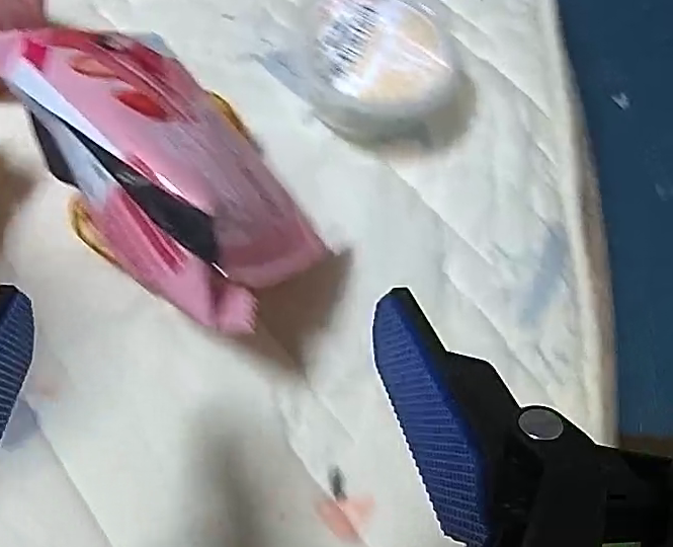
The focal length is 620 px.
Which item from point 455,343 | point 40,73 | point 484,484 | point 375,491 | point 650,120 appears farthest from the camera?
point 650,120

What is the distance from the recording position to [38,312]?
199mm

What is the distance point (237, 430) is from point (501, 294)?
0.10m

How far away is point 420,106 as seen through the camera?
227 millimetres

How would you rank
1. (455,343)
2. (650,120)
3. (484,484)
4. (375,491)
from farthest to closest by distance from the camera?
(650,120), (455,343), (375,491), (484,484)

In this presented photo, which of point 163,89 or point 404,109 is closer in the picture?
point 163,89

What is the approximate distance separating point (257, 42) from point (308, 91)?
0.05m

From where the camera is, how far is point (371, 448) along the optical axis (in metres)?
0.19

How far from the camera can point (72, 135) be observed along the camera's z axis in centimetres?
16.1

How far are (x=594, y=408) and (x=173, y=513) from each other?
14.1cm

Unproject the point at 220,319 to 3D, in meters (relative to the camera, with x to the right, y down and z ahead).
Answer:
(-0.030, 0.012, 0.160)

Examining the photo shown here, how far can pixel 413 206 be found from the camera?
23.5cm

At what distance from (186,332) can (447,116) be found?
13.9 cm

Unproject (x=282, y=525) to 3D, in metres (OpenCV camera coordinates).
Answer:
(-0.013, 0.076, 0.177)

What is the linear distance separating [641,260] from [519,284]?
46.4 cm

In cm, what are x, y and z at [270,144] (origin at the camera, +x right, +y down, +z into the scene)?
(-2.6, -5.1, 24.3)

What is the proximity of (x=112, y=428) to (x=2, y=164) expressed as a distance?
12.2cm

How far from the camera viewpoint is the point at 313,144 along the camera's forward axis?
0.803ft

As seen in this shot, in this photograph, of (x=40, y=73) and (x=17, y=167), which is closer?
(x=40, y=73)

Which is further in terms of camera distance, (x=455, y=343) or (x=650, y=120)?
(x=650, y=120)

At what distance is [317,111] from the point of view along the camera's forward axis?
24.9cm

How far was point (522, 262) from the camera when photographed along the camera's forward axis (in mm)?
225

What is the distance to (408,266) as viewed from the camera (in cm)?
22.2
